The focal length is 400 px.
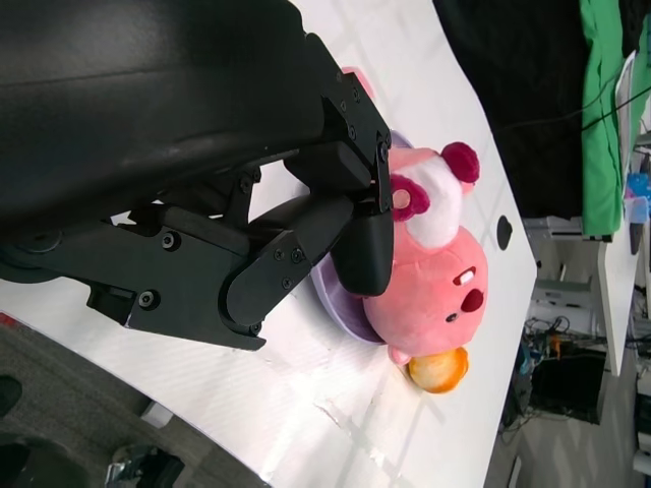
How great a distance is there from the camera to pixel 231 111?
70mm

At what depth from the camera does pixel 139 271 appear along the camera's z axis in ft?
0.261

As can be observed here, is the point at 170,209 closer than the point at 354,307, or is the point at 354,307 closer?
the point at 170,209

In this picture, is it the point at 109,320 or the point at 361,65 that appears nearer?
the point at 109,320

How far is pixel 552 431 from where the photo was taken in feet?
10.626

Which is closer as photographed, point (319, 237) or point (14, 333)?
point (319, 237)

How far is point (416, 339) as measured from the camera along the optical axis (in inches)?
12.98

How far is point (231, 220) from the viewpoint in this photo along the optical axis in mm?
112

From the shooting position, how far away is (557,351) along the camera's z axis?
2636 millimetres

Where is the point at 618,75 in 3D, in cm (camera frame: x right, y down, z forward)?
(64.2, -37.6, 89.0)

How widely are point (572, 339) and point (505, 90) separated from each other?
7.641ft

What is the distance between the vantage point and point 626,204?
1249 millimetres

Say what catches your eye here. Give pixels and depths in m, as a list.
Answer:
- doll [448,275]: 0.312 m
- plate [341,305]: 0.349 m

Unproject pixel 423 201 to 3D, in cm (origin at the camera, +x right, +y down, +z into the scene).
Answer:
(6.3, -2.9, 27.6)

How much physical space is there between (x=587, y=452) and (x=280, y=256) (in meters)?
5.021

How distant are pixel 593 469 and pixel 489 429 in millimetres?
4563

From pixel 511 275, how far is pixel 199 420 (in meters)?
0.609

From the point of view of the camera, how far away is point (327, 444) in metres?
0.358
